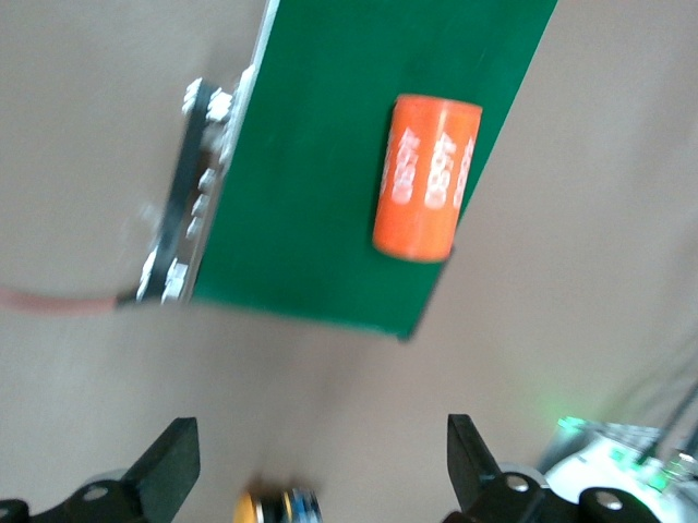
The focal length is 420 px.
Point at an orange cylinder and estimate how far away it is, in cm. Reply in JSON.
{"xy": [432, 136], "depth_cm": 22.5}
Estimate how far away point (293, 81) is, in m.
0.217
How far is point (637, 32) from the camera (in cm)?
34.4
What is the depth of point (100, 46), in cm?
24.3
